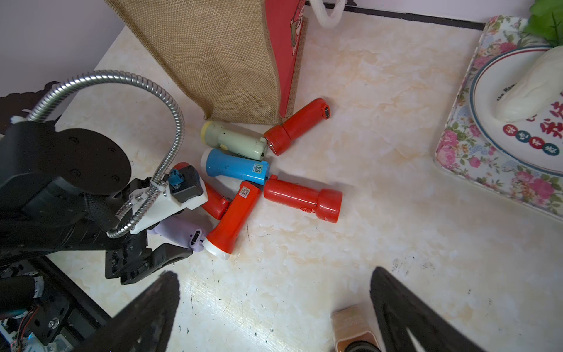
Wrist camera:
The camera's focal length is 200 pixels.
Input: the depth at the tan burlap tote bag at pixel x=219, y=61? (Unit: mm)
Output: 273 millimeters
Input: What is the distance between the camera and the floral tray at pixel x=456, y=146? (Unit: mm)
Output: 311 millimeters
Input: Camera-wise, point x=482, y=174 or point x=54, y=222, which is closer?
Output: point x=54, y=222
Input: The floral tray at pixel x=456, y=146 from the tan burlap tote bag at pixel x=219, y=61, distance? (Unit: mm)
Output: 381 millimeters
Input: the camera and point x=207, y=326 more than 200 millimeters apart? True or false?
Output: true
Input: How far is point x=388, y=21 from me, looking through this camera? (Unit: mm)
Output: 406 millimeters
